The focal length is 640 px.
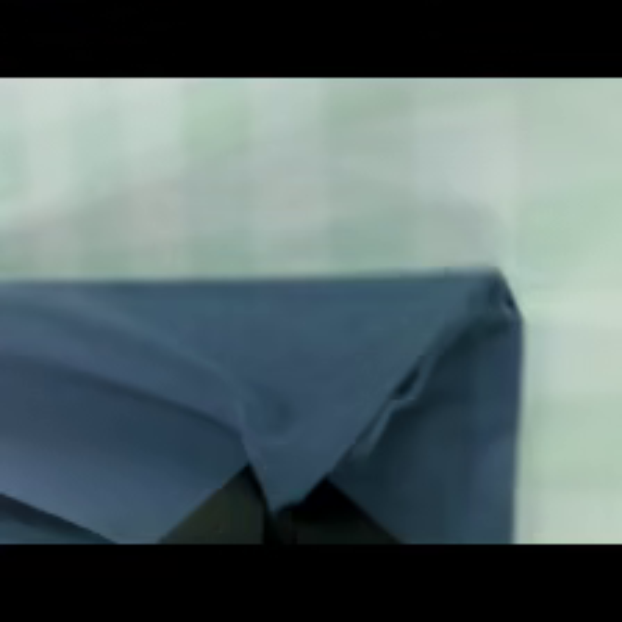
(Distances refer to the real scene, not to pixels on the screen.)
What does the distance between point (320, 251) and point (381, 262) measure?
29 mm

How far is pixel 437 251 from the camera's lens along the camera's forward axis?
0.26 m

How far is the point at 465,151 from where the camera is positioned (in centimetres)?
25.0

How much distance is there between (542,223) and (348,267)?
81 mm

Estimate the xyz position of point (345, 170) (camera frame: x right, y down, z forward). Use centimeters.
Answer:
(3.3, -7.6, 27.7)

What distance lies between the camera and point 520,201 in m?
0.24

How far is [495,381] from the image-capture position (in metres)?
0.25

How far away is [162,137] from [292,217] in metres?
0.09

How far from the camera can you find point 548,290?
245 mm

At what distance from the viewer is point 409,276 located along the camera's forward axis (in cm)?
27.0

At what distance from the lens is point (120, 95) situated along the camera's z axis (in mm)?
332

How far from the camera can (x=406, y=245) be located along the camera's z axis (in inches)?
10.57

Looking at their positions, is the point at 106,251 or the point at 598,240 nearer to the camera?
the point at 598,240

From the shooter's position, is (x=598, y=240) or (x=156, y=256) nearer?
(x=598, y=240)

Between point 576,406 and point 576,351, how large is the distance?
0.02 meters

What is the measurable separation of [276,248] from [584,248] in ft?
0.43

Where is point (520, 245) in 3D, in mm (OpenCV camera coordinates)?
(97, -39, 247)

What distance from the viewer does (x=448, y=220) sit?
258mm

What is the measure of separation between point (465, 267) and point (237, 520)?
0.16 metres

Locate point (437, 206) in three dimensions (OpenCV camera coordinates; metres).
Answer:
(0.068, -0.056, 0.259)
